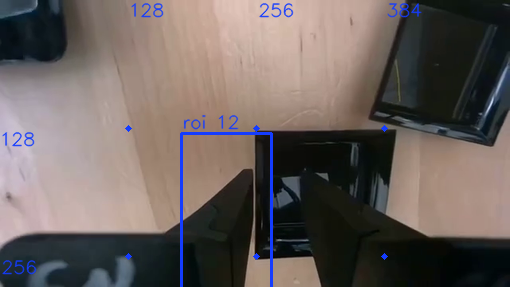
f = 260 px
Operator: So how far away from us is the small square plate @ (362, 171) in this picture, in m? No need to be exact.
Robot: That's 0.13 m.
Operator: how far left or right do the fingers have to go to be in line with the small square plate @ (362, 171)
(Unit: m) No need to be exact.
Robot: Maybe 0.04 m right.
